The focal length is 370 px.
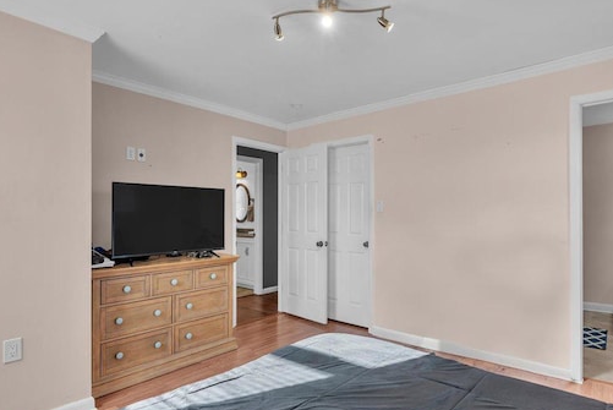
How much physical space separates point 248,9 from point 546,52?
7.03ft

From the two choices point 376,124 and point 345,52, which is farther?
point 376,124

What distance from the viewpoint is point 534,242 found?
2.90m

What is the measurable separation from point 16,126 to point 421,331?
352 centimetres

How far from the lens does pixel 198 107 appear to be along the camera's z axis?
3876 millimetres

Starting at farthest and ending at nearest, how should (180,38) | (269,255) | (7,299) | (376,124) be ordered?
(269,255) > (376,124) > (180,38) > (7,299)

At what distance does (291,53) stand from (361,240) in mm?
2238

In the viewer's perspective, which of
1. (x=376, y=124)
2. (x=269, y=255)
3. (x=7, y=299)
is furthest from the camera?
(x=269, y=255)

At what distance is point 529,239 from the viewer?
2928mm

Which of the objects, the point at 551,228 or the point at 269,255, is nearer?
the point at 551,228

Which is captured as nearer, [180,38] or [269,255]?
[180,38]

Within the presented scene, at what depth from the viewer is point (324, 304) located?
14.0 feet

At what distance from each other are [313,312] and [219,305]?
1370 mm

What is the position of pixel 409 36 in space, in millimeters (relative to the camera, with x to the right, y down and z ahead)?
(692, -1129, 2484)

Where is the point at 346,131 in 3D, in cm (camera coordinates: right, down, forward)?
(47, -83, 421)

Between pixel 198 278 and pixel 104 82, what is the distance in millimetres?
1843

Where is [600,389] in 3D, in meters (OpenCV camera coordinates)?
(2.13, 1.34, 2.54)

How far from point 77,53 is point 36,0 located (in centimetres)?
33

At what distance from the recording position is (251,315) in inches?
184

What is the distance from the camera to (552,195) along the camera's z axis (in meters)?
2.83

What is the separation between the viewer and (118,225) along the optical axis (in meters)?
2.79

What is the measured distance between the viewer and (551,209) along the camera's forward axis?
112 inches

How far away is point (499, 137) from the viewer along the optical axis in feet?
10.2
